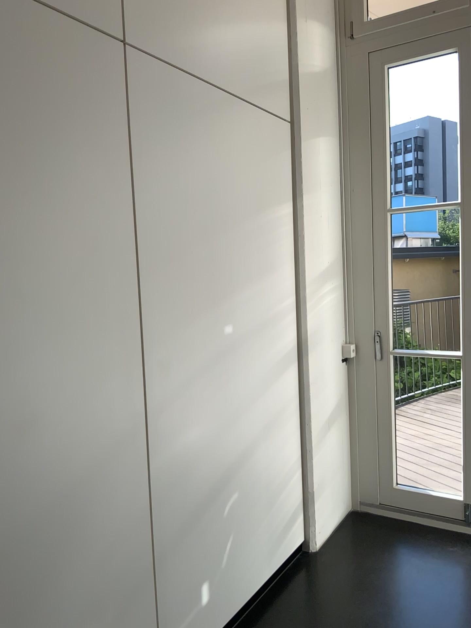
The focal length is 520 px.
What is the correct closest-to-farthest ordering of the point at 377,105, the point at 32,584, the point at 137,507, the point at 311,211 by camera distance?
1. the point at 32,584
2. the point at 137,507
3. the point at 311,211
4. the point at 377,105

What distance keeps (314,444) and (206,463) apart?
0.90 m

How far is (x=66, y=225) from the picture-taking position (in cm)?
139

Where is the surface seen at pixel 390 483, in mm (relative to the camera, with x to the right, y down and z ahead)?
(882, 982, 3004)

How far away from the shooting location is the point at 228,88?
2070 mm

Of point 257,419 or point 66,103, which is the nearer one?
point 66,103

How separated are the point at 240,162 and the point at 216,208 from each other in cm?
28

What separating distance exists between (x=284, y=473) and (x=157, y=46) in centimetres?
190

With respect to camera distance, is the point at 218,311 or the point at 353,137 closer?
the point at 218,311

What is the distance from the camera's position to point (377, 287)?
9.61 feet

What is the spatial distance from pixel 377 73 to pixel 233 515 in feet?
7.78

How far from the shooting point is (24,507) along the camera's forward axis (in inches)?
50.8

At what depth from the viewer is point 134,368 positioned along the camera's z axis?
1625 mm

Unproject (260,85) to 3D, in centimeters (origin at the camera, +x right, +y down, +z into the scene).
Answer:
(10, -99, 229)

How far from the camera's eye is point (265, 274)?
2344 millimetres

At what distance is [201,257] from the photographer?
1.92m

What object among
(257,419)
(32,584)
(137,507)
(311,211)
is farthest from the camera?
(311,211)

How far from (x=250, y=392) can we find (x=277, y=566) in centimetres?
87

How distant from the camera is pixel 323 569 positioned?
2494 millimetres

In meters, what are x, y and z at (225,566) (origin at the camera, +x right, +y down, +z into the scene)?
(-0.04, 1.01, 2.07)

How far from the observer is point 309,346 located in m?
2.66

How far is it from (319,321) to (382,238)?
0.60 m

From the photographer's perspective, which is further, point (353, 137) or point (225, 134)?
point (353, 137)
